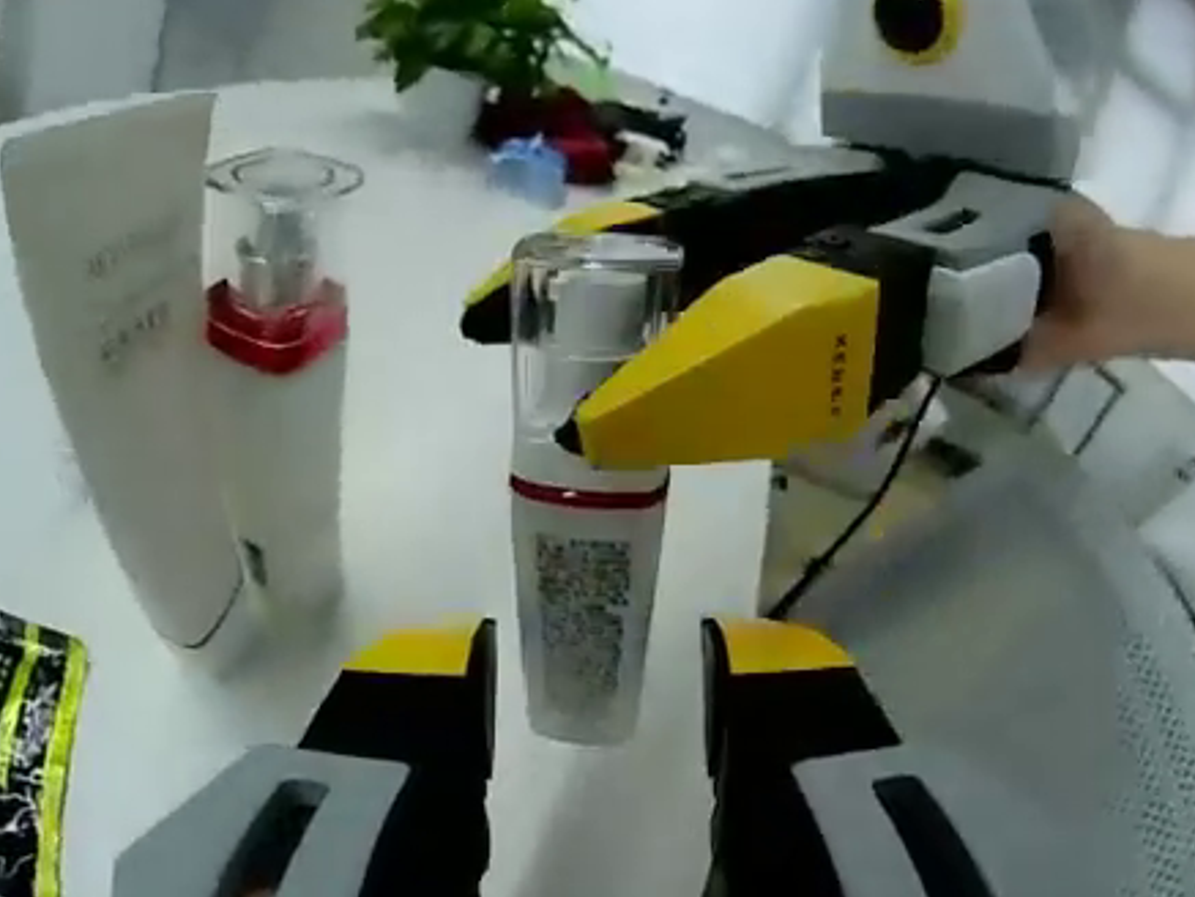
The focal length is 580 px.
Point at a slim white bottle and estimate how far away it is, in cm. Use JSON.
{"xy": [594, 299], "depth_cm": 8.4}
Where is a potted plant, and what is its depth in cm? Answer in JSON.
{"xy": [474, 25], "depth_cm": 71.6}
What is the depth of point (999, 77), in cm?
10.3
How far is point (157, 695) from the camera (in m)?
0.141
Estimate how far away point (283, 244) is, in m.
0.127
